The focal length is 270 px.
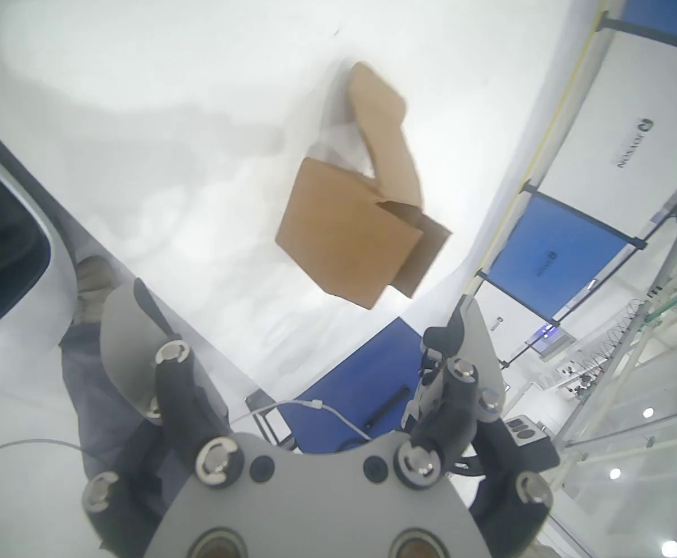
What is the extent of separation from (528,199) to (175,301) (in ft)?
12.07

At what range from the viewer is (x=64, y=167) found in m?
0.12

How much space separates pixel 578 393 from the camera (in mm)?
5277

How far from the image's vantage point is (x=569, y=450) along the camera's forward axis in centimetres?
533.5

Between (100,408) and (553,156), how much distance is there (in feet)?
12.05

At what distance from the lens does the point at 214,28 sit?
0.431 ft

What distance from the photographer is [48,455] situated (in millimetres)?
1046

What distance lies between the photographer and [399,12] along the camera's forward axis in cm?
19.1

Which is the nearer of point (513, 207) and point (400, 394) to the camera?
point (400, 394)

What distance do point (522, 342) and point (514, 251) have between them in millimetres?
1503

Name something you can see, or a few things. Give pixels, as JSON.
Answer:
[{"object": "carton", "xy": [350, 251]}]

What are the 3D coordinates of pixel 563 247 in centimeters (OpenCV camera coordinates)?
(241.3, -34.0, 291.2)

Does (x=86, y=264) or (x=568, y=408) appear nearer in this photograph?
(x=86, y=264)

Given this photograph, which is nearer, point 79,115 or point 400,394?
point 79,115

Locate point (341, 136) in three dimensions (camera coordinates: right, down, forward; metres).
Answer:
(0.002, -0.122, 0.229)

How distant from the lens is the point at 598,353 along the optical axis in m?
4.82

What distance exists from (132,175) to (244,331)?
20.3cm

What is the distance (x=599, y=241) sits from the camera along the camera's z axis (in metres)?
2.60
